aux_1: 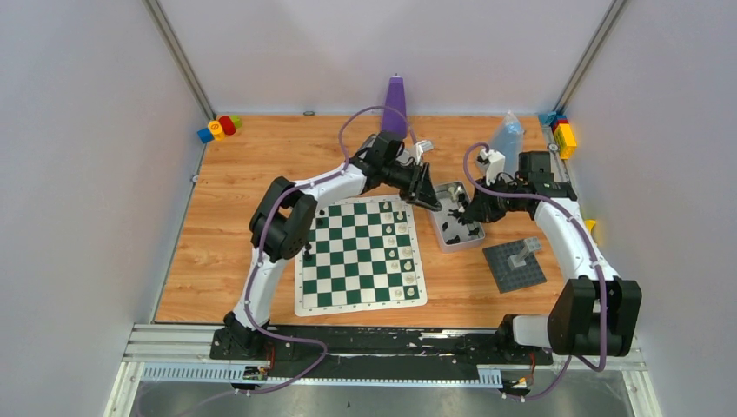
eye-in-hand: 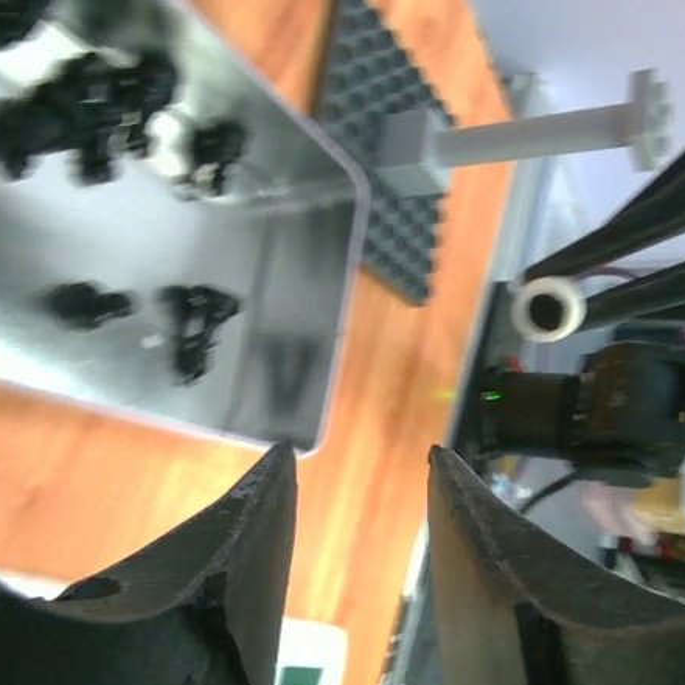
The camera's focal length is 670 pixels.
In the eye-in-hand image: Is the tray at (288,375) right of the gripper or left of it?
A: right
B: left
B: left
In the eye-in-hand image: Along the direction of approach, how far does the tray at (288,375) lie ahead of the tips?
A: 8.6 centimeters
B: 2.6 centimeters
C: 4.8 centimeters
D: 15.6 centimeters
A: 8.6 centimeters
